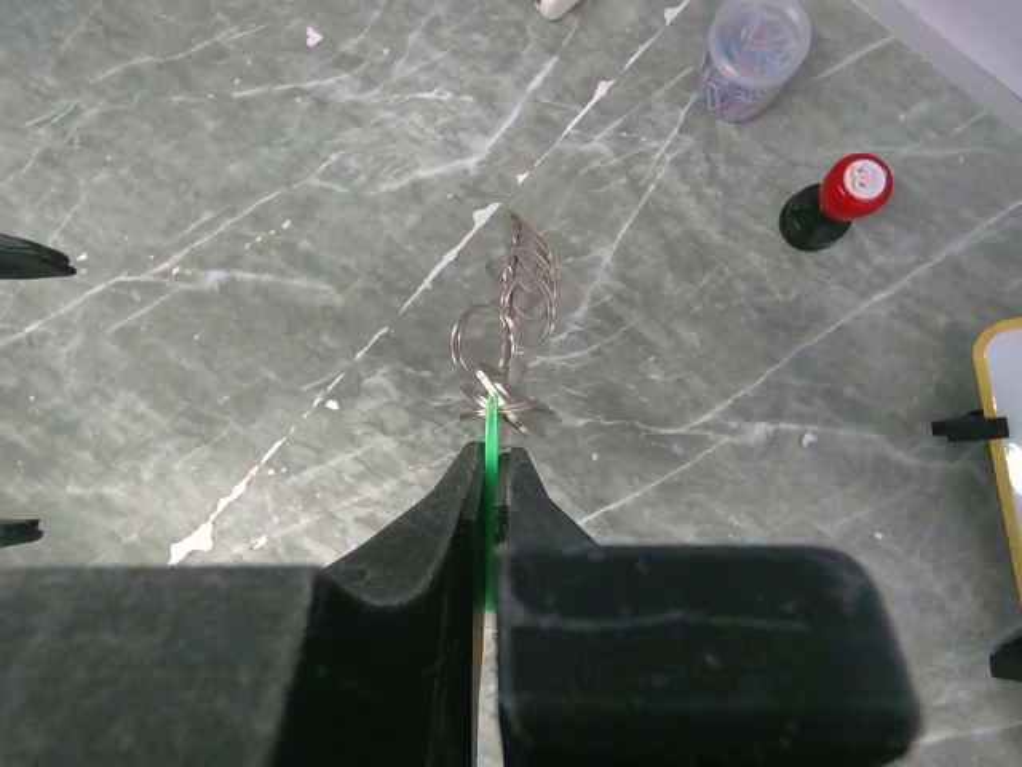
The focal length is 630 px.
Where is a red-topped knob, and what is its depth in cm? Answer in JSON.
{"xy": [856, 187], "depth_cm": 34.8}
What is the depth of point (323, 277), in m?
0.427
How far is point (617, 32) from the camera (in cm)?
43.6
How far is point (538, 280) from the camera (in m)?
0.423
